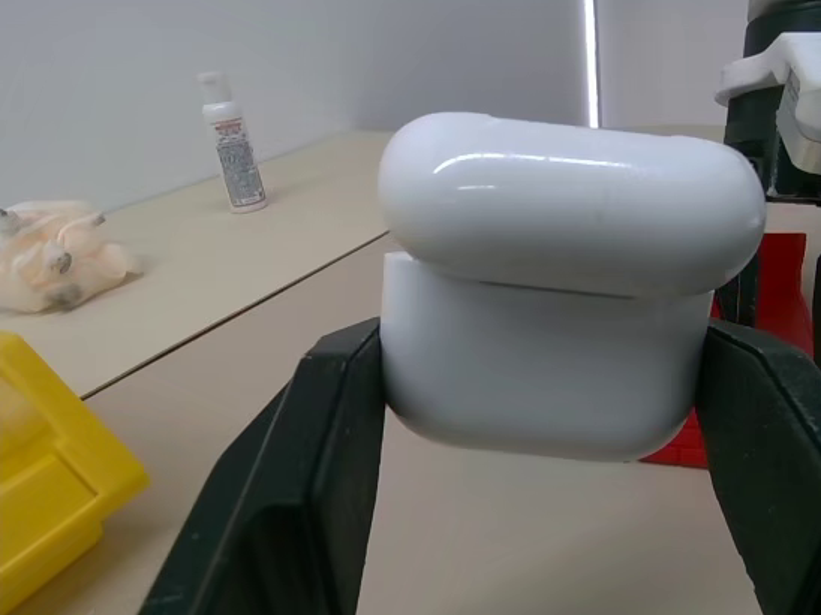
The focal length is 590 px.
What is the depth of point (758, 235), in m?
0.07
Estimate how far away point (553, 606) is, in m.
0.16
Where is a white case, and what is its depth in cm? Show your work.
Pixel: (559, 303)
Edges: (384, 271), (708, 307)
Span in pixels = sqrt((708 - 384)**2 + (307 - 271)**2) = 326 px
True span ~ 4.8 cm
Depth = focal length * true span / span in pixels = 590 * 4.8 / 326 = 8.7 cm
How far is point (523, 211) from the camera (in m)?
0.07
